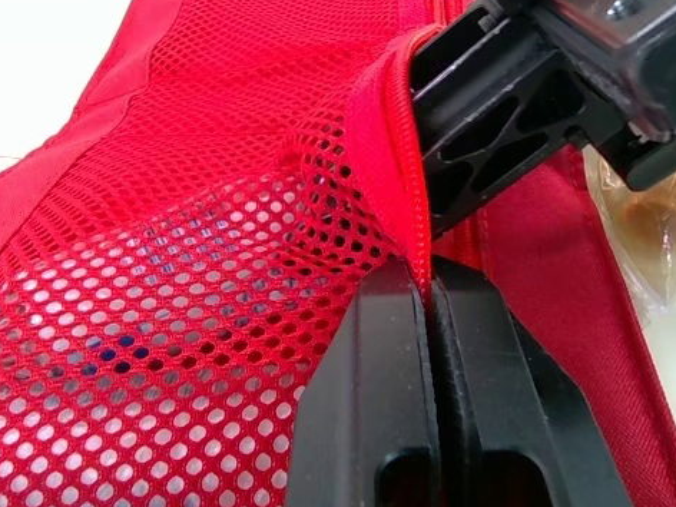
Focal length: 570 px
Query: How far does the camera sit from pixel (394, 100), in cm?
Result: 10 cm.
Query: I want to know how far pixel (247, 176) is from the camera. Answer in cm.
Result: 15 cm.
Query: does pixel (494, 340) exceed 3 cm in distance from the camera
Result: Yes.
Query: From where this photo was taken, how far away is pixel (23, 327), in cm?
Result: 13 cm.
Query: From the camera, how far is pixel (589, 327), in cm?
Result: 13 cm.
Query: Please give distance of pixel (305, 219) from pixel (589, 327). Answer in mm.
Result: 70 mm.
